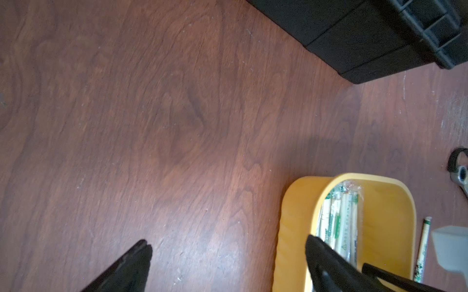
How far would the fingers have to move in a straight line to touch the black toolbox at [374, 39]?
Options: 0.351 metres | 0.233 metres | 0.531 metres | 0.801 metres
0.233 metres
Quick check: fingertips to the shallow yellow plastic tray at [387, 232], along the approach axis, how far?
Options: 0.046 metres | 0.084 metres | 0.154 metres
0.084 metres
Does the shallow yellow plastic tray appear on the left or right relative to the tool tip?
Options: right | left
right
